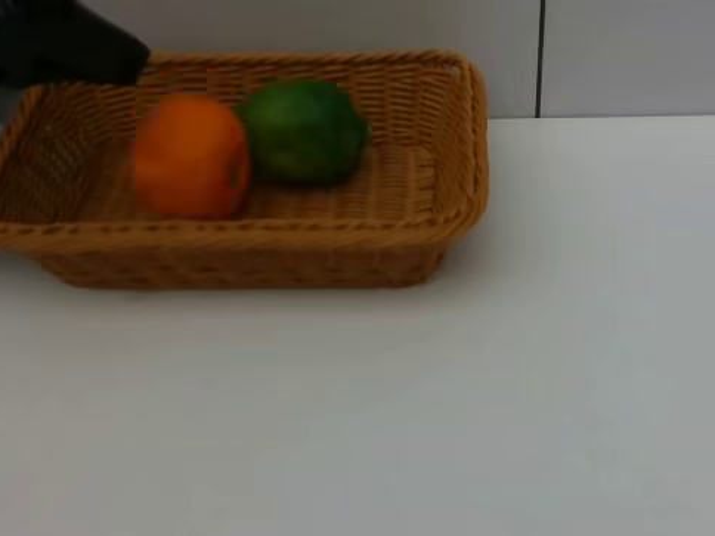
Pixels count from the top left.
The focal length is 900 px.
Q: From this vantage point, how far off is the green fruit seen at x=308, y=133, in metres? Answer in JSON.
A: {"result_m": 0.58}
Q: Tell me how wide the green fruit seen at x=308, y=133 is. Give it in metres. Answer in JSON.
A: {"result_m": 0.08}
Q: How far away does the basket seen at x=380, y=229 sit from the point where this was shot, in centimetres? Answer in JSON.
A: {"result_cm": 50}
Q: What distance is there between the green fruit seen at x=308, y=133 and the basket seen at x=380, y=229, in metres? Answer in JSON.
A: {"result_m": 0.12}
